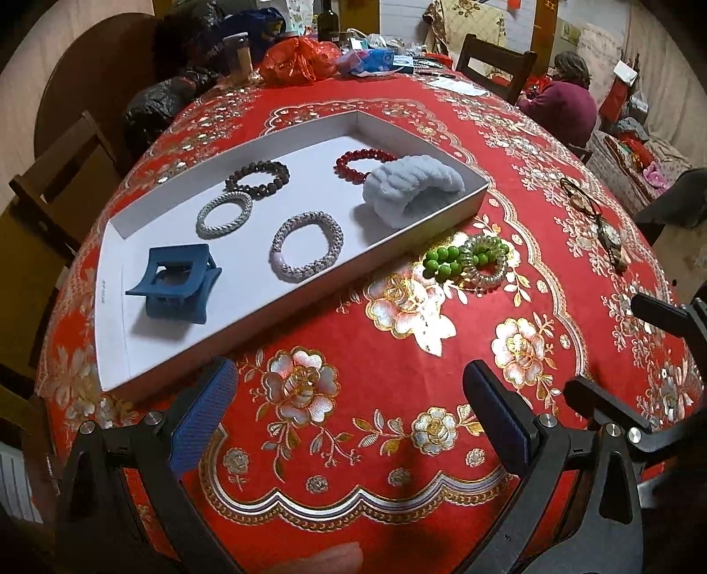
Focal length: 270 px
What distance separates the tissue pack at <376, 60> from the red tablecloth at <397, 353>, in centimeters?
72.7cm or so.
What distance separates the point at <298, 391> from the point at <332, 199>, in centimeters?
17.0cm or so.
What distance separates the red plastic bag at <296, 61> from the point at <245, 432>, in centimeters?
74.1cm or so.
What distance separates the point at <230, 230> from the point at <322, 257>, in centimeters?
9.3cm or so.
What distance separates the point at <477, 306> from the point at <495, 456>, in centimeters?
10.4cm or so.
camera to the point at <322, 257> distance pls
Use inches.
Its depth is about 7.9in.
